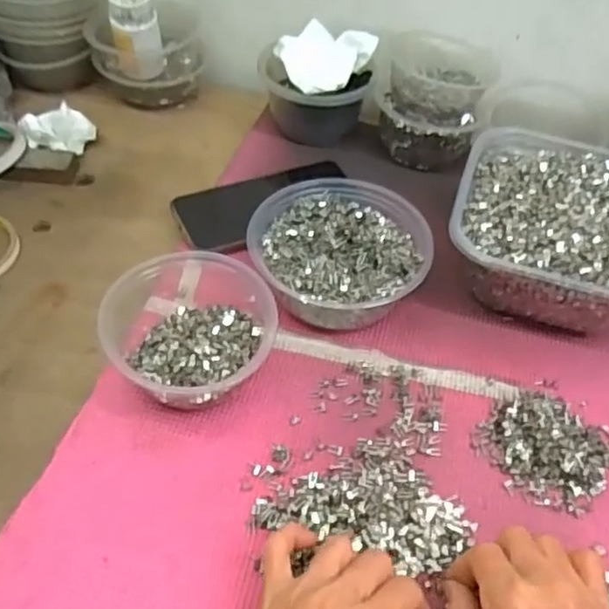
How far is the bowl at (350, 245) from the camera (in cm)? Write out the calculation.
Edges: (246, 248), (433, 248)
Physical size ≈ 14.8 cm
Size in the image = 433 - 246 = 187 px
Focal length ≈ 650 px
Depth = focal length × physical size / size in the image = 650 × 14.8 / 187 = 51.4 cm
